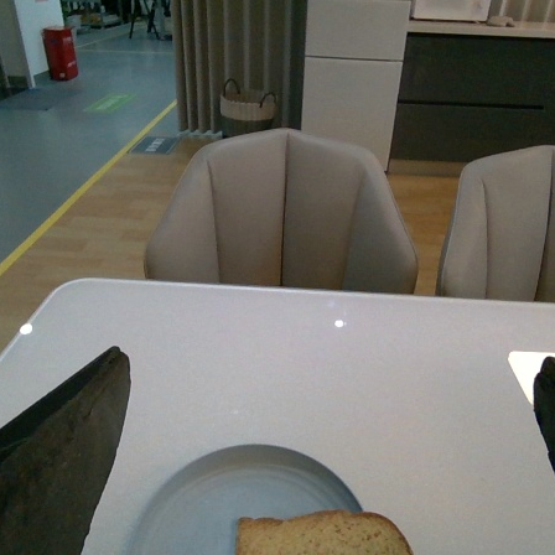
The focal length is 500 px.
if the plate seen at (255, 481) stays where it is, does the gripper have to go left to line up with it?

Yep

Which lateral direction decreases the gripper's distance from the bread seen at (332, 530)?

Right

